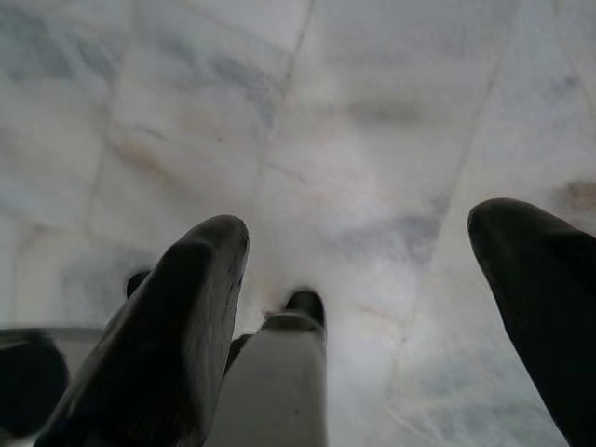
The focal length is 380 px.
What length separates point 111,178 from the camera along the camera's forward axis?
2.114 ft

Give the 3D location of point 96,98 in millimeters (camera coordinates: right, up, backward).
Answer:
(-350, 207, -643)

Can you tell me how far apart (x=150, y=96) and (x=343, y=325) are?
51.0 cm

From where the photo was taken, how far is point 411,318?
62.7 cm

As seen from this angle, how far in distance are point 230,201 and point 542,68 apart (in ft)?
1.87

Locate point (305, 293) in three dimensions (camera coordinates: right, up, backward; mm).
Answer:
(11, -127, -628)

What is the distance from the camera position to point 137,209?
645 mm

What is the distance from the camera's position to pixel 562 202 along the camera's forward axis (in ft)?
2.04

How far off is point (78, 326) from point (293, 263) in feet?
1.29

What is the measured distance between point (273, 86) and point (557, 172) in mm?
498

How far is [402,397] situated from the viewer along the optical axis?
628 millimetres

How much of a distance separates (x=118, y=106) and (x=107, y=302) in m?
0.34

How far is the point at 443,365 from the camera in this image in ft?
2.03

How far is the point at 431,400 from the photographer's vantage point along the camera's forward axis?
625mm

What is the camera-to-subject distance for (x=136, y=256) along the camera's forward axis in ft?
2.12

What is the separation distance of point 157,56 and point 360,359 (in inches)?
24.48

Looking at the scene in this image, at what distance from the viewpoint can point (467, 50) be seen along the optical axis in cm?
62.8

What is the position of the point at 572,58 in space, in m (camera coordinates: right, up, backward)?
(0.455, 0.266, -0.624)
